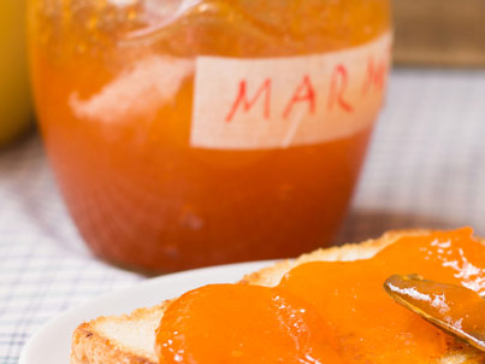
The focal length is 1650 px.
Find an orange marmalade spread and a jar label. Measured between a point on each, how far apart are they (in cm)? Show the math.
Orange marmalade spread: pixel (323, 326), depth ≈ 37.4 cm
Jar label: pixel (289, 98), depth ≈ 45.9 cm
Gap in the image plane ≈ 6.0 cm
Depth gap = 45.9 - 37.4 = 8.5 cm
Total distance = sqrt(gap in the image plane^2 + depth gap^2) = sqrt(6.0^2 + 8.5^2) = 10.4 cm
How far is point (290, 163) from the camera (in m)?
0.470
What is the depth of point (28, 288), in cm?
47.6
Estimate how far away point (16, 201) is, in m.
0.550
